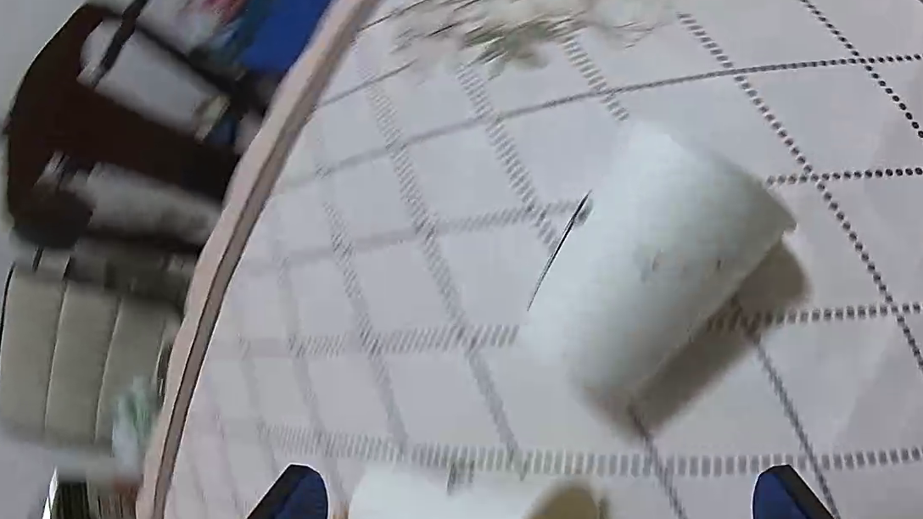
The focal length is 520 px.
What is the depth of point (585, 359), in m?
0.169
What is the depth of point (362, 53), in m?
0.311
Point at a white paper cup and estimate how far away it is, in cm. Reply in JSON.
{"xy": [677, 226], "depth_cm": 14.8}
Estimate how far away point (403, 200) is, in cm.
27.3
